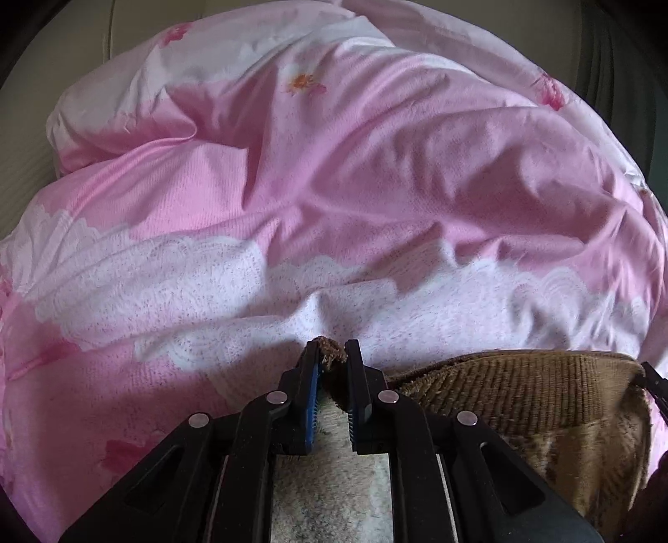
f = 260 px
Compare pixel <177, 211> with pixel <373, 281>: which one is closer to the camera?
A: pixel <177, 211>
B: pixel <373, 281>

B

Determine whether pixel <388, 422> is positioned farther from the camera than pixel <194, 87>.
A: No
B: Yes

A

What's the camera's distance to pixel <532, 292>?
A: 0.07 m
B: 0.10 m
C: 0.05 m
D: 0.15 m

D

At what distance from the camera does pixel <184, 144> appear?
A: 0.24 m
B: 0.53 m

A

